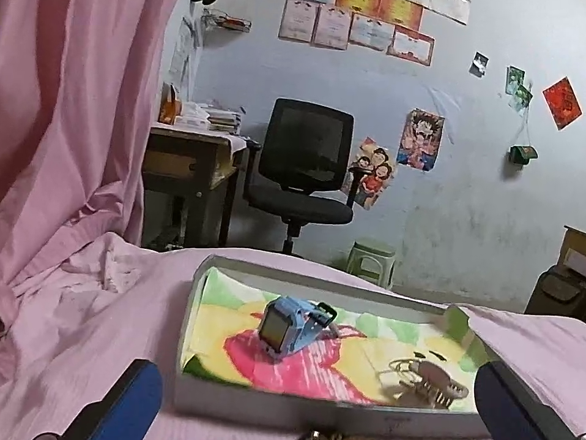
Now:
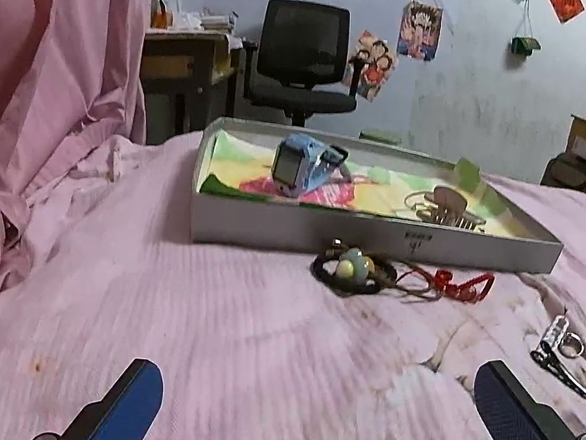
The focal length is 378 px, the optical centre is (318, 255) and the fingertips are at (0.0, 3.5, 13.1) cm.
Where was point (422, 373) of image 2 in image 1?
out of view
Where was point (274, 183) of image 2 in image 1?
[260, 342]
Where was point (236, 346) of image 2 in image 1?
out of view
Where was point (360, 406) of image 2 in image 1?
out of view
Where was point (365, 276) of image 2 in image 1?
out of view
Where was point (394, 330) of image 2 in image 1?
out of view
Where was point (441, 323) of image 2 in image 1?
out of view
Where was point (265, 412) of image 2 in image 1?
out of view
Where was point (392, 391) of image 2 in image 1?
out of view
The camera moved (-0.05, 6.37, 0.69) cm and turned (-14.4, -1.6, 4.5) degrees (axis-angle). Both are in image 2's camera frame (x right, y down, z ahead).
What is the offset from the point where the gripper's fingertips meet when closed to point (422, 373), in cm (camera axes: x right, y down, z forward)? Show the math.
Match in image 1: out of view, so can't triangulate
Depth ~ 15.1 cm
Right of the camera ~ 4.4 cm
Down from the camera ~ 5.0 cm
Offset = (right, down, depth) - fingertips = (4.4, 5.0, 15.1) - (0.0, 3.5, 13.1) = (4.4, 1.5, 2.0) cm
Would closing now pinch that exact spot? no
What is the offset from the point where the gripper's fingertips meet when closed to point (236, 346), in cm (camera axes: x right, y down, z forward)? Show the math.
Match in image 1: out of view, so can't triangulate
Depth ~ 15.6 cm
Right of the camera ~ -3.5 cm
Down from the camera ~ 3.9 cm
Offset = (right, down, depth) - fingertips = (-3.5, 3.9, 15.6) - (0.0, 3.5, 13.1) = (-3.5, 0.4, 2.5) cm
Would closing now pinch that exact spot? no
